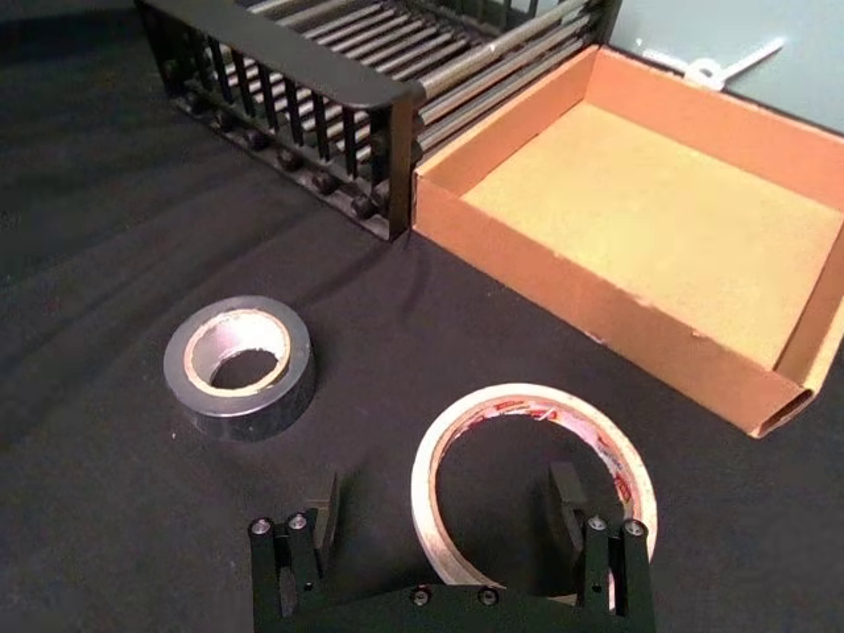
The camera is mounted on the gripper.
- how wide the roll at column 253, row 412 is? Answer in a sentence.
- The width of the roll at column 253, row 412 is 5 cm.
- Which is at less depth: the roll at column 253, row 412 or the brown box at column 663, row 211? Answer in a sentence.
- Of the brown box at column 663, row 211 and the roll at column 253, row 412, the one nearer the lens is the roll.
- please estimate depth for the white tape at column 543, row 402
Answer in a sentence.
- The distance between the lens and the white tape at column 543, row 402 is 22 cm.
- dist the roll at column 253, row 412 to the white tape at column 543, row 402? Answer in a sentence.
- Between the roll at column 253, row 412 and the white tape at column 543, row 402, the distance is 12 cm.
